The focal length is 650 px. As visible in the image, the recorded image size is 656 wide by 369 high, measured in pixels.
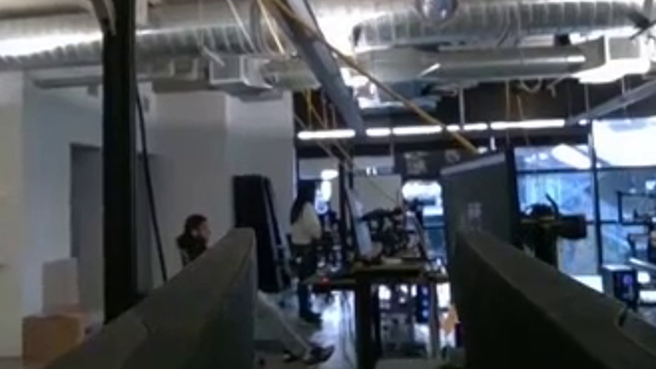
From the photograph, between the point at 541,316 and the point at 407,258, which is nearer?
the point at 541,316

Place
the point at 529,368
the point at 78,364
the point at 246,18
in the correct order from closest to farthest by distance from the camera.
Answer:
the point at 78,364, the point at 529,368, the point at 246,18

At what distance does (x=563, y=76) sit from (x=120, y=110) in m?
5.56

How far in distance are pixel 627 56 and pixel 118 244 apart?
5531 millimetres

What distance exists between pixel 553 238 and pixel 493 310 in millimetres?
1453

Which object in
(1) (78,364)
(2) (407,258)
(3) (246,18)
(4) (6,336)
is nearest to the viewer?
(1) (78,364)

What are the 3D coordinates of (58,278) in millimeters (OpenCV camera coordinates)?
(-2366, 818, 5645)

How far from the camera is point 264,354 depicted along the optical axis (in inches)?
183.72

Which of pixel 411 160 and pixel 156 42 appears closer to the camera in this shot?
pixel 156 42

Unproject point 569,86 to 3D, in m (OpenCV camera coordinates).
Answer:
(2.213, -0.906, 6.020)

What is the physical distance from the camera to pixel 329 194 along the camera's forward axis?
560.8cm

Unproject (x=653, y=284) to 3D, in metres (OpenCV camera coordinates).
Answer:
(2.818, 0.858, 5.807)

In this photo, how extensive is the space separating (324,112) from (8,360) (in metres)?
3.37

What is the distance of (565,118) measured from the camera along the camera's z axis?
5.97m

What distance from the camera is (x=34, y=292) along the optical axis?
5.37 meters

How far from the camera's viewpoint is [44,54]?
15.523ft

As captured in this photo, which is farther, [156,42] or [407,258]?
[156,42]

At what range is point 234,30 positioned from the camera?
482.1cm

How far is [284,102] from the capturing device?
601.0 centimetres

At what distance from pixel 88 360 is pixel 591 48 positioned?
19.877ft

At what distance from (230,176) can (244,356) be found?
5.92 m

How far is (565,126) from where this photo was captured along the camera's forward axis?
5971mm

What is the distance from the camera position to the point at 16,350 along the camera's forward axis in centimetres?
526.2
